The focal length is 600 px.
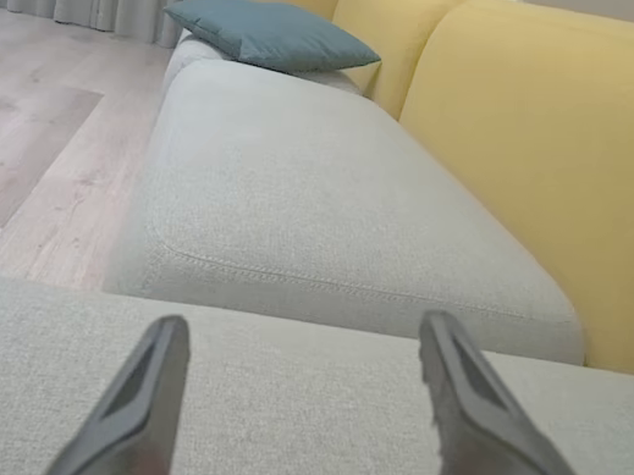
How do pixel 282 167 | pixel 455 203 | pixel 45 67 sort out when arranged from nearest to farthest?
pixel 282 167 < pixel 455 203 < pixel 45 67

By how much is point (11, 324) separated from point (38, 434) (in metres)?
0.107

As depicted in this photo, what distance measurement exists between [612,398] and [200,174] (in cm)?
51.1

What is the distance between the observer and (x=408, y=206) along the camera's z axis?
801 mm

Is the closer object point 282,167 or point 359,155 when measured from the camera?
point 282,167

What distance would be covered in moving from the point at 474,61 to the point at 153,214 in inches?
35.09

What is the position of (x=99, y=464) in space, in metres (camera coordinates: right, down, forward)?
(-0.027, 0.028, 0.071)

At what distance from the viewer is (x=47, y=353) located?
346mm

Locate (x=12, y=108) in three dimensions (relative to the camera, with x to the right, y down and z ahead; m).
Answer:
(-0.945, -0.402, 1.849)

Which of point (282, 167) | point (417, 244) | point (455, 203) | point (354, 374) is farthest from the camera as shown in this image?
point (455, 203)

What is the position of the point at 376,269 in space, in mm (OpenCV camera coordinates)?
(65, 35, 656)

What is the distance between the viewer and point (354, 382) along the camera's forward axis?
0.397 m

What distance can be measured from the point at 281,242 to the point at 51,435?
0.377m

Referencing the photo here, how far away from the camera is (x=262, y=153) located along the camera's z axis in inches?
33.40

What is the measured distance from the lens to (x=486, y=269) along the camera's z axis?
2.375ft

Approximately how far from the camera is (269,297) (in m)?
0.603

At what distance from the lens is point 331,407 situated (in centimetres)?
36.4

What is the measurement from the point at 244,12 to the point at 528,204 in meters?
1.098

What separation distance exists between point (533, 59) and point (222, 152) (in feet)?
1.964

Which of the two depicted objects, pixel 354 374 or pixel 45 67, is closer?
pixel 354 374

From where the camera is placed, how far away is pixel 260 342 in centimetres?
42.1

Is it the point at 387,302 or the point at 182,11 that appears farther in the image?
the point at 182,11

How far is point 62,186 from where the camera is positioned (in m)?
1.442
